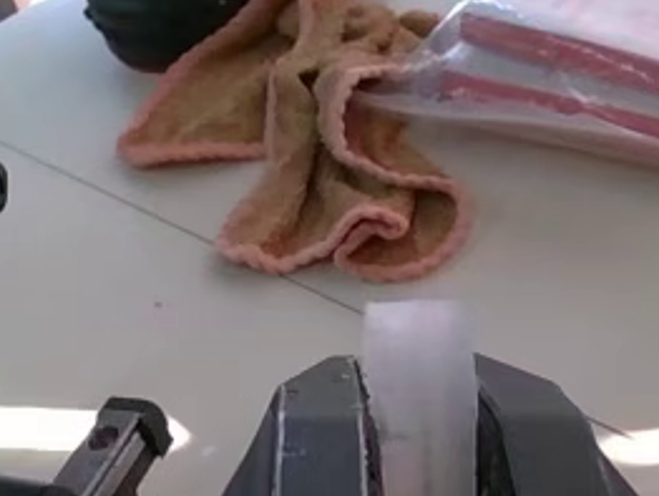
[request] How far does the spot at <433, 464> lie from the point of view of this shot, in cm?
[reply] 8.0 centimeters or so.
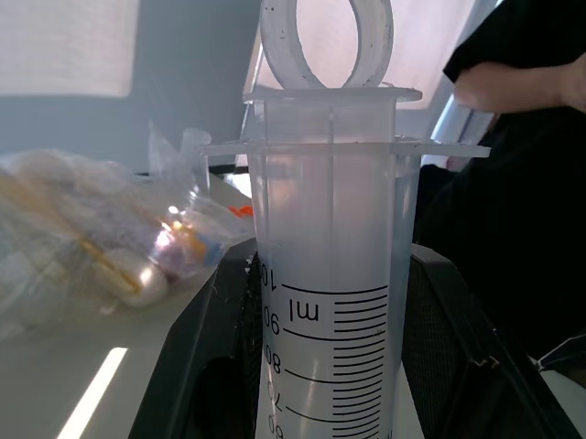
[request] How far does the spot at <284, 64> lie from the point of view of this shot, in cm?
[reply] 7.5 centimeters or so.
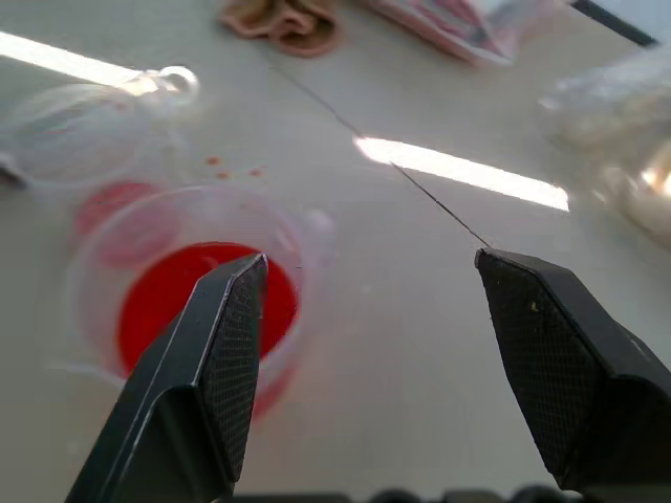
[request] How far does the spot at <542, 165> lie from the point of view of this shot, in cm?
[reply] 37.4 centimeters or so.
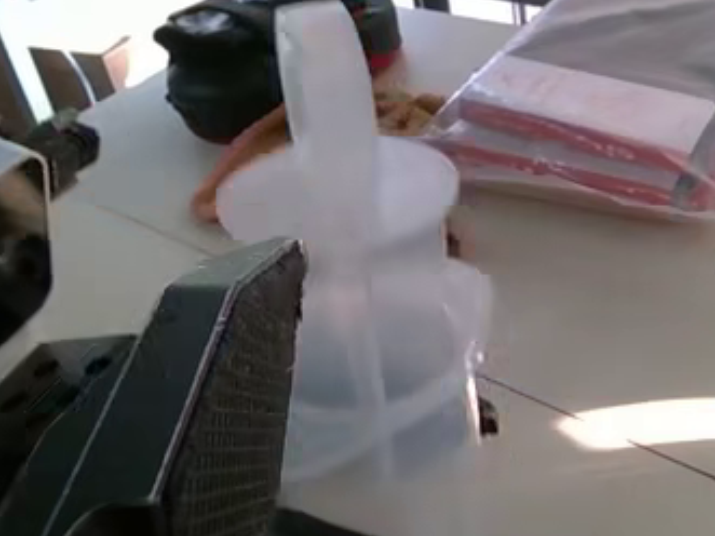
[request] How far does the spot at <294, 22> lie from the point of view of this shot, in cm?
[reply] 15.8 centimeters or so.
